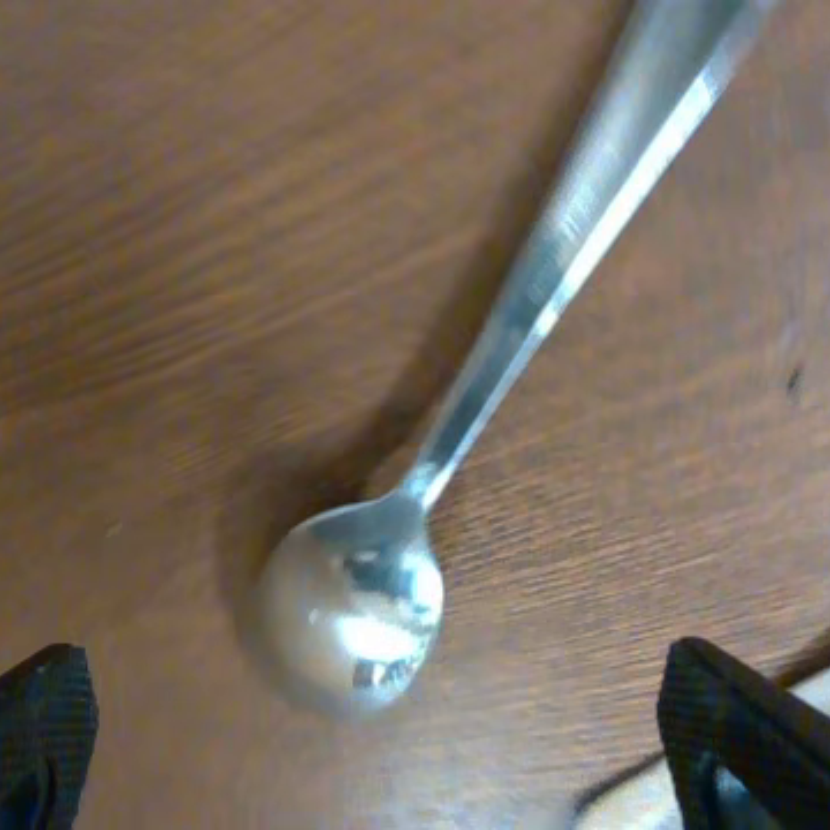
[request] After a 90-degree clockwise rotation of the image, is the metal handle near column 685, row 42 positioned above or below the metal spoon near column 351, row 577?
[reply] below
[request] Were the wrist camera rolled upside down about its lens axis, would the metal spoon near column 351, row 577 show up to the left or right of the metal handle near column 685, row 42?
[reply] right
